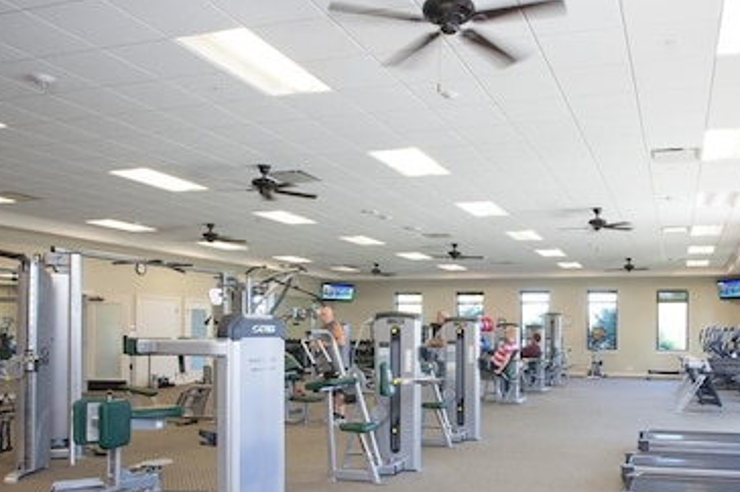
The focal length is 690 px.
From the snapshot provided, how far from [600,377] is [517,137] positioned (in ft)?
41.9

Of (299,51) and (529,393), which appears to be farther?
(529,393)

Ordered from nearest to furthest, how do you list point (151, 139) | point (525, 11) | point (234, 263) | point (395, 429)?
1. point (525, 11)
2. point (395, 429)
3. point (151, 139)
4. point (234, 263)

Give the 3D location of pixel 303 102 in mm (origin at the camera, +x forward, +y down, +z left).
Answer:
(5744, -1132, 500)

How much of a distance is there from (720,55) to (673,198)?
16.1ft

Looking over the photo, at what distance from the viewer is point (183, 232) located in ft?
42.4

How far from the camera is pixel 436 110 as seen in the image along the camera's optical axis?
578 cm

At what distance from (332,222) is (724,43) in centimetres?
779

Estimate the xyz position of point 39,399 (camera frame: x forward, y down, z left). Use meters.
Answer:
(6.31, 1.35, 2.82)

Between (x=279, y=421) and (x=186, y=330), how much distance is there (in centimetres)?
1220

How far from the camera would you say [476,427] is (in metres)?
7.44

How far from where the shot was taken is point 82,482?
4.77 m

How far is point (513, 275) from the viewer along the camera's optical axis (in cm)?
1974

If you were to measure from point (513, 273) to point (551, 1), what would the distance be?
643 inches

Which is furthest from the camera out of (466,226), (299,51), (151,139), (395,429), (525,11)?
(466,226)

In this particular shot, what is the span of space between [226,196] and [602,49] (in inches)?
244

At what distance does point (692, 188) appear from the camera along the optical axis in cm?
828

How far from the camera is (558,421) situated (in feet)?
28.7

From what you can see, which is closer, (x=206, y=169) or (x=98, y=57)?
(x=98, y=57)

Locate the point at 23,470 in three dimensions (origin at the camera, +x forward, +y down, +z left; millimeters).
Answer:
(6043, 1888, 2852)

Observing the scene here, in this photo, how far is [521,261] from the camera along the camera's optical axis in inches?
646

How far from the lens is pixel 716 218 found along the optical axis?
10.3 meters
